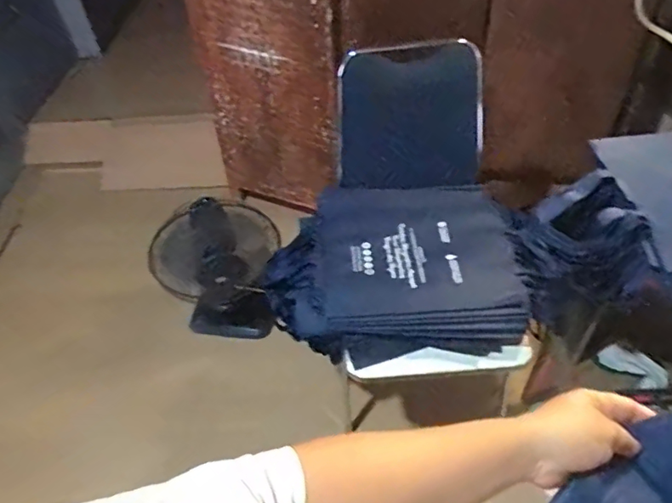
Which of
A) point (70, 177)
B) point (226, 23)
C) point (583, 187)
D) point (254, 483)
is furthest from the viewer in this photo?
point (70, 177)

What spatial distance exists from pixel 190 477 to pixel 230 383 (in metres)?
1.52

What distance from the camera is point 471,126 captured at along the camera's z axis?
1.31 m

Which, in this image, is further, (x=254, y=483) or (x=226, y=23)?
(x=226, y=23)

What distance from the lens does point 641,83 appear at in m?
1.33

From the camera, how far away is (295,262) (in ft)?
3.90

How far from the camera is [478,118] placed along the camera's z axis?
1.31 metres

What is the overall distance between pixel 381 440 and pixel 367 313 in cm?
73.5

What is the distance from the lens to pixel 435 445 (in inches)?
15.44

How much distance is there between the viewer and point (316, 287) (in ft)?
3.81

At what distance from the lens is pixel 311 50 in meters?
1.55

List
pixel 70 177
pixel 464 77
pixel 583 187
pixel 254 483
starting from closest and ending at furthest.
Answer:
pixel 254 483 < pixel 583 187 < pixel 464 77 < pixel 70 177

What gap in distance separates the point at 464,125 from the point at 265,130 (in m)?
0.79

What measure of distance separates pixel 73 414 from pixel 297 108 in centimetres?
127.6

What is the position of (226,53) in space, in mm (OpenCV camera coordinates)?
(-338, -611, 1625)

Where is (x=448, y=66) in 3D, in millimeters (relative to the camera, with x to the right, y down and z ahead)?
(260, -427, 1214)

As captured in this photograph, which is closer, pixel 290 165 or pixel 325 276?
pixel 325 276

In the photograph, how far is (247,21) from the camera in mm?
1606

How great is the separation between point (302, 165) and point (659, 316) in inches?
46.26

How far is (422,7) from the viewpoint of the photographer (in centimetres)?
162.0

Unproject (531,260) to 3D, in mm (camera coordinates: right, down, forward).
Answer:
(416, 19, 1122)

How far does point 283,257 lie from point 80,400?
1.07m

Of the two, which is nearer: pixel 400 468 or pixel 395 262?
pixel 400 468
